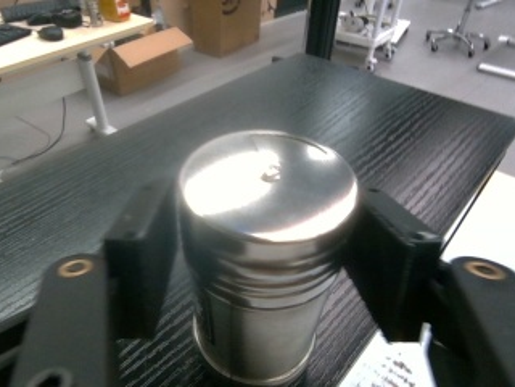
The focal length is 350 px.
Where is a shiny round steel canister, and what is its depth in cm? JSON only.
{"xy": [267, 242], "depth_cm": 5.7}
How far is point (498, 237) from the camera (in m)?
0.445
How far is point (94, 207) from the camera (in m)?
0.185
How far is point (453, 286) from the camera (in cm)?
6.5
